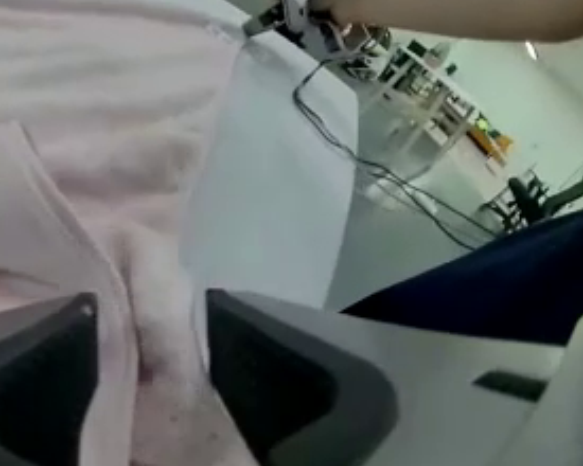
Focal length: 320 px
At what distance from the camera does the cloth at (37, 111) appear, in centimeters?
Approx. 15.0 centimeters
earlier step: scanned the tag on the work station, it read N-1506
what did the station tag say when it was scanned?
N-1506
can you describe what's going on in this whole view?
a gripper with two dark fingertips is over a pale pink cloth lying on a white table. black cables hang past the table edge, and someone's arm or a similar skin-toned shape shows at the top. behind it there's a bright room with a grey floor, a white frame or table and some clutter.
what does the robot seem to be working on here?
handling or folding a cloth
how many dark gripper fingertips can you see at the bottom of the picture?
two
